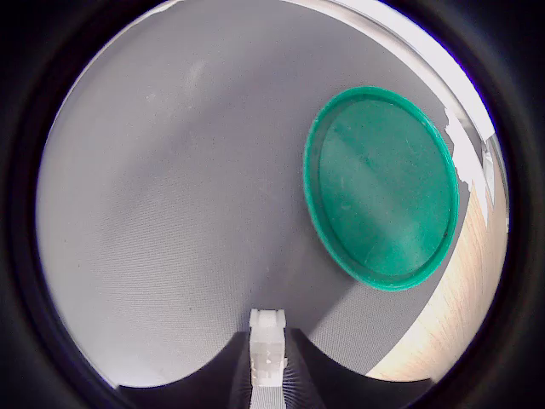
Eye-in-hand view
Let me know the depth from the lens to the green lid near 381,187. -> about 8.4 cm
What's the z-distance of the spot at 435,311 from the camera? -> about 8.7 cm
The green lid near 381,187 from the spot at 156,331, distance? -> about 11.1 cm
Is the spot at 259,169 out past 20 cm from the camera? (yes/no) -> no
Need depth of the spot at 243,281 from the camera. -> about 8.0 cm
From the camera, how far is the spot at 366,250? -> about 8.2 cm
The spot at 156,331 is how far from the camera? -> about 7.6 cm
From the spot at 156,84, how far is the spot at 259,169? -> about 6.9 cm
